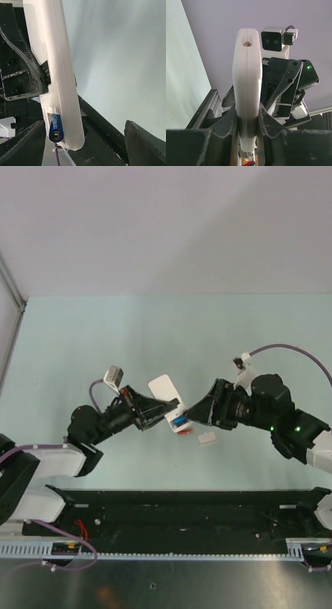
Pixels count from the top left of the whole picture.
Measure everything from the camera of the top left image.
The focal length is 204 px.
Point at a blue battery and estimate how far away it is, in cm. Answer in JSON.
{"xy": [55, 131], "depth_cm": 14.2}
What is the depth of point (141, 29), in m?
0.356
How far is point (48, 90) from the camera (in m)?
0.154
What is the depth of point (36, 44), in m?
0.163
